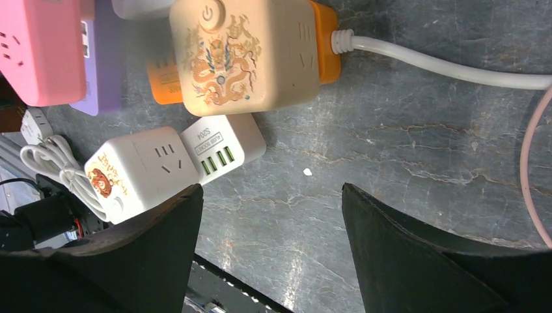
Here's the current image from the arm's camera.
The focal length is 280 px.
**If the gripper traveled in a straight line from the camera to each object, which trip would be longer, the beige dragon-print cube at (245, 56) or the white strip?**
the white strip

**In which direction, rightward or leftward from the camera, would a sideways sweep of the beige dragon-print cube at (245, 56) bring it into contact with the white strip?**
leftward

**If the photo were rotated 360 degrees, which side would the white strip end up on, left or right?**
left

